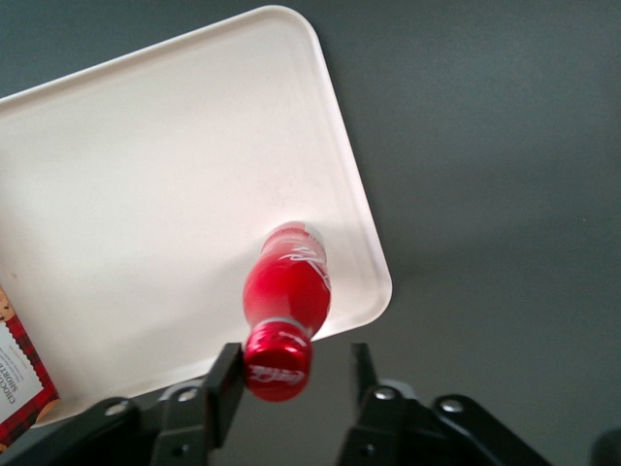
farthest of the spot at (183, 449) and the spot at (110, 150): The spot at (110, 150)
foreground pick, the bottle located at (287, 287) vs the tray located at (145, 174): The bottle
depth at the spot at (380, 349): 320 mm
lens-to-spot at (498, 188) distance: 299 mm
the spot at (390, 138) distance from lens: 288 mm
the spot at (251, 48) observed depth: 271 mm
